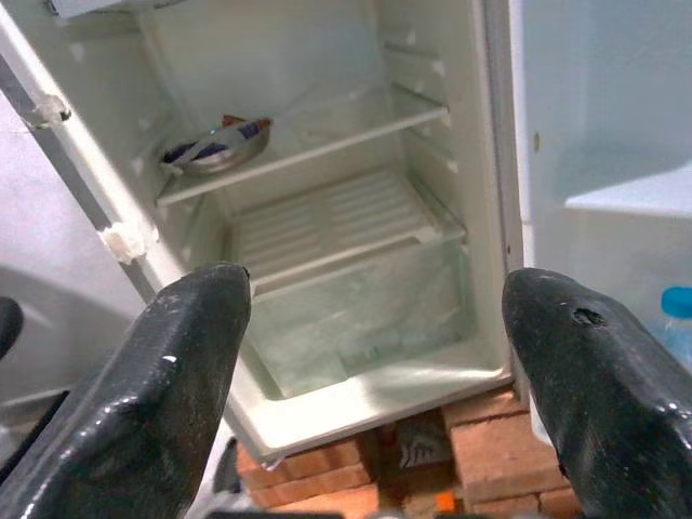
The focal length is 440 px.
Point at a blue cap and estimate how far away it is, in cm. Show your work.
Pixel: (674, 296)
Edge pixels: (676, 287), (676, 317)
Apparent size = 317 - 287 = 30 px
True size ≈ 3.0 cm
Distance from the camera = focal length · true size / apparent size = 440 · 3.0 / 30 = 44.0 cm
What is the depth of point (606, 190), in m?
0.361
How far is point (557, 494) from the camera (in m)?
0.650
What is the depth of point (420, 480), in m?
0.849
